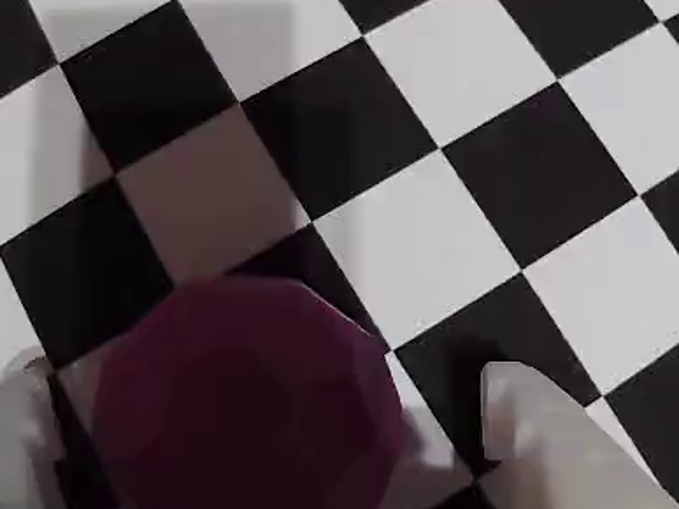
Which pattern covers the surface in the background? Black and white checkerboard
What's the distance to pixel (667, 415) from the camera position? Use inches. roughly 4.8 in
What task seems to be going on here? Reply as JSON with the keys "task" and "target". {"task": "grasping or handling an object with a gripper", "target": "dark magenta faceted object"}
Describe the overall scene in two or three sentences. A dark magenta, faceted, rounded object sits at the bottom of the view, over a black and white checkered surface. Pale gripper fingertips show at the lower left and lower right, on either side of it. A faint, see-through rectangular shape, like a reflection or shadow, overlays the upper left.
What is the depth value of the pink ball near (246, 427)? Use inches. roughly 3.7 in
